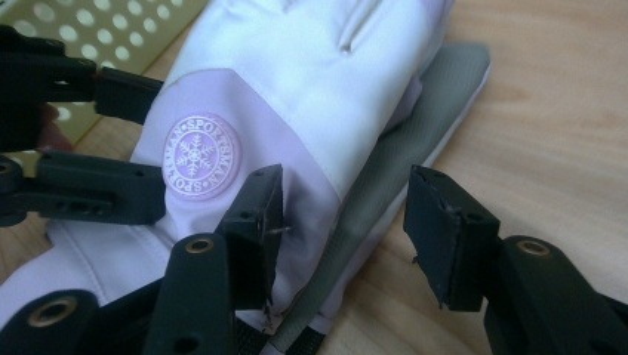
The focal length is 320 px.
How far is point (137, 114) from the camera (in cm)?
17.0
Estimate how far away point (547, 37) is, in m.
0.161
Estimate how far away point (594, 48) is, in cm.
15.1
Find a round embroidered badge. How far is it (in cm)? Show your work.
Location: (202, 153)
Endpoints: (201, 116), (201, 197)
Apparent size = 197 - 116 = 81 px
Actual size ≈ 2.5 cm
Distance = focal length · actual size / apparent size = 320 · 2.5 / 81 = 9.9 cm
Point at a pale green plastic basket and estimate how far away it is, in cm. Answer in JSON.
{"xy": [116, 33], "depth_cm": 22.5}
